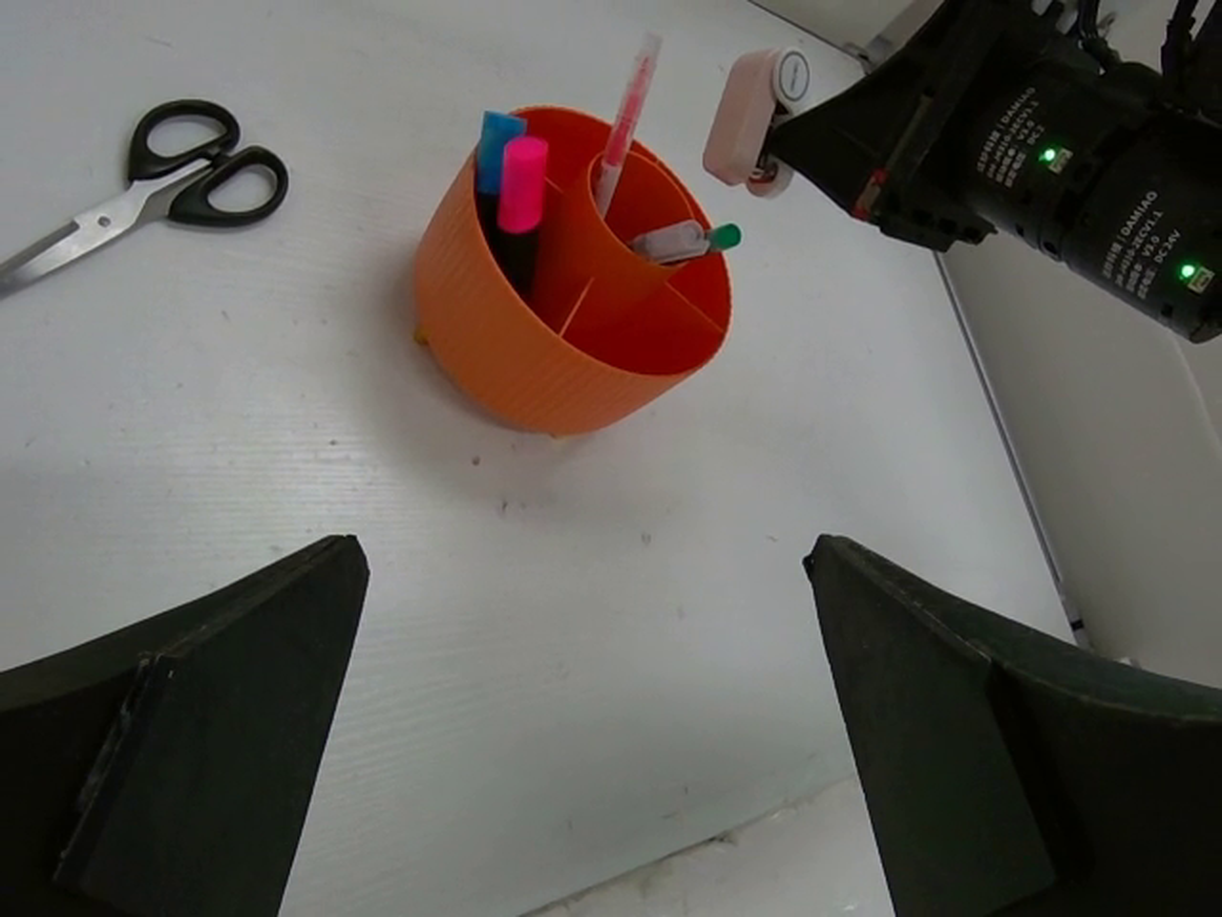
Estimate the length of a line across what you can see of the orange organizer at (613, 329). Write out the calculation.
True size ≈ 14.2 cm
Edges: (462, 387), (673, 176)
Apparent size = √((673 − 462)² + (387 − 176)²) = 298 px
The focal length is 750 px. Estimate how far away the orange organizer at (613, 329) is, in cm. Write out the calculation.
Distance from the camera = focal length × true size / apparent size = 750 × 14.2 / 298 = 35.7 cm
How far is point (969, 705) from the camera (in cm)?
8.5
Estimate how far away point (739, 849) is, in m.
0.392
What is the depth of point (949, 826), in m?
0.090
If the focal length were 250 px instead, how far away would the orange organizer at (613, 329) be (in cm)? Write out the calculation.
Distance from the camera = focal length × true size / apparent size = 250 × 14.2 / 298 = 11.9 cm
